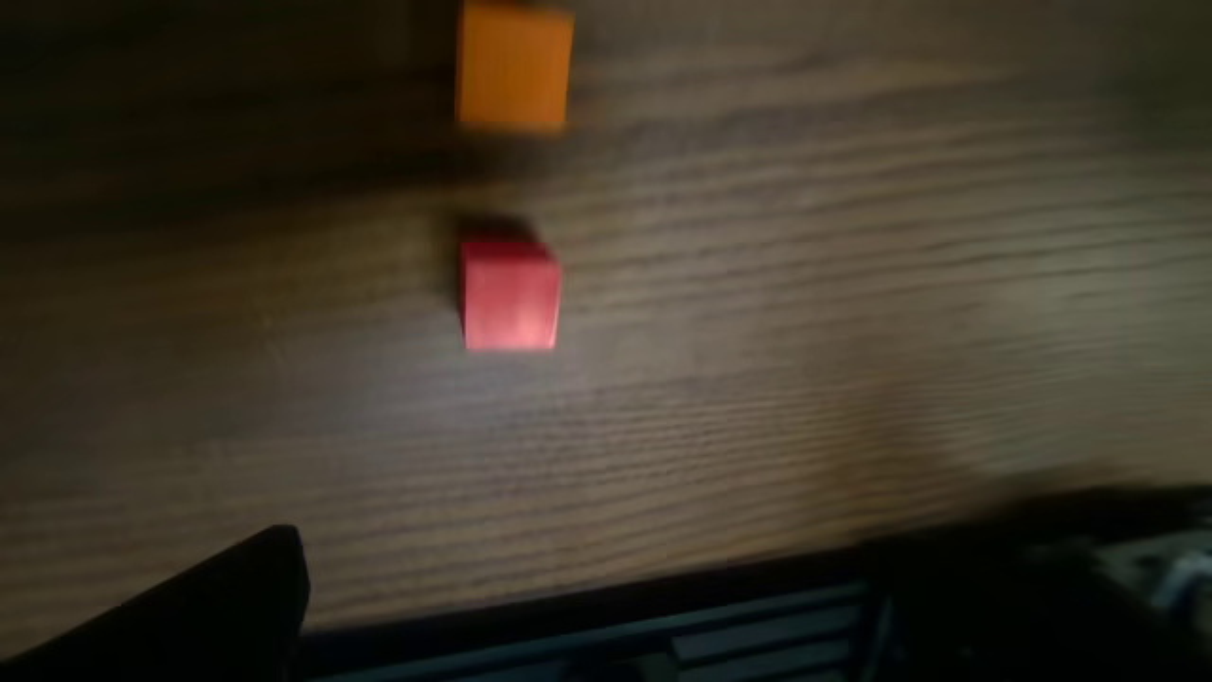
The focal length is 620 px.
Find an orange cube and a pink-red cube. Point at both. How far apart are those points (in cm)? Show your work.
Orange cube: at (514, 63), depth ≈ 14.5 cm
Pink-red cube: at (508, 292), depth ≈ 16.5 cm
Gap across the image ≈ 5.3 cm
Depth gap = 16.5 - 14.5 = 2.0 cm
Total distance = √(gap across the image² + depth gap²) = √(5.3² + 2.0²) = 5.7 cm
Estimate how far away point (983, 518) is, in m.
0.308
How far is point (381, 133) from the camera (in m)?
0.166
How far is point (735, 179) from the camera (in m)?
0.200
